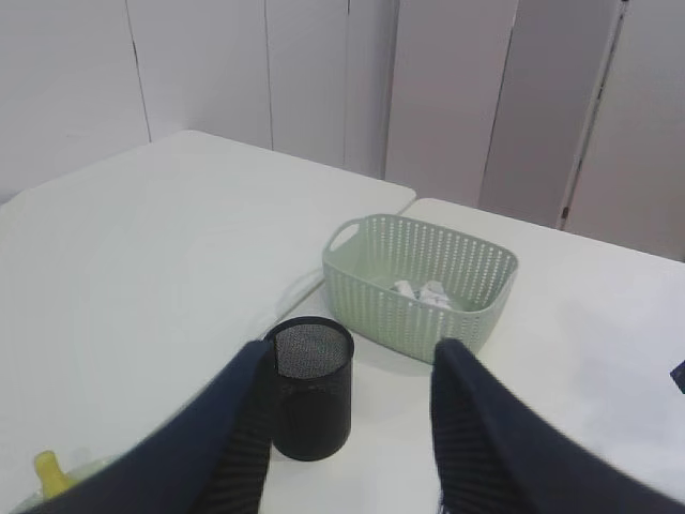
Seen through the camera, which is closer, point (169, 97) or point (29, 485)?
point (29, 485)

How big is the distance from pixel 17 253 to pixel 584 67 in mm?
1572

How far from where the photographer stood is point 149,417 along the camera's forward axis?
530 mm

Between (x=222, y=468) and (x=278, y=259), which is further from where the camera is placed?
(x=278, y=259)

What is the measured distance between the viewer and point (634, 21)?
149.0cm

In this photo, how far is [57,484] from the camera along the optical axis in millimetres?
385

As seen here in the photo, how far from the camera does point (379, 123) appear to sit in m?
2.038

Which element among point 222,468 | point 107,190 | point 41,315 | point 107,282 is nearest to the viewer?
point 222,468

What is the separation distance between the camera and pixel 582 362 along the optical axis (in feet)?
1.977

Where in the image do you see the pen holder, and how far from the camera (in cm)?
[311,386], 43.8 cm

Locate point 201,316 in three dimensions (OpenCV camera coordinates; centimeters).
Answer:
(-17.8, 9.6, 66.2)

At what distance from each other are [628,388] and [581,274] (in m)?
0.214

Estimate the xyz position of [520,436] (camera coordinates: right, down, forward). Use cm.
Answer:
(2.6, 2.9, 7.9)

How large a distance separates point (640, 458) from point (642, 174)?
4.617ft

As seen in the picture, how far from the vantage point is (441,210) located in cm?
91.2

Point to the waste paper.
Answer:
(423, 292)

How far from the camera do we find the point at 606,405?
0.550 metres

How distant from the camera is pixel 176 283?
0.722 metres

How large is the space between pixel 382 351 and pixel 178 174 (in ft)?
1.997
